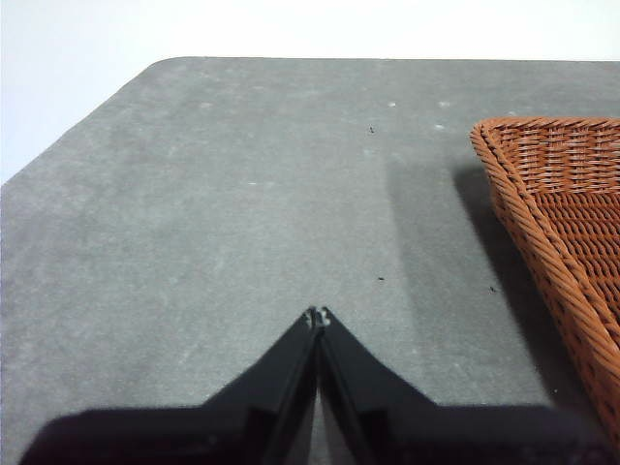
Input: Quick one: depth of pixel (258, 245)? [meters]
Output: Approximately 0.329 meters.
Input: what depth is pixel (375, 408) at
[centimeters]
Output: 7.7 centimeters.
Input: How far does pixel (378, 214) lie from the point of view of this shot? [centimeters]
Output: 36.1 centimeters from the camera.
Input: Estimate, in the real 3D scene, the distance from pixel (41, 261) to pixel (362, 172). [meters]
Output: Straight line: 0.271 meters.
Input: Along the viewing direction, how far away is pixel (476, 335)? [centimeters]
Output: That's 26.1 centimeters.
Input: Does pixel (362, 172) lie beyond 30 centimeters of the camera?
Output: yes
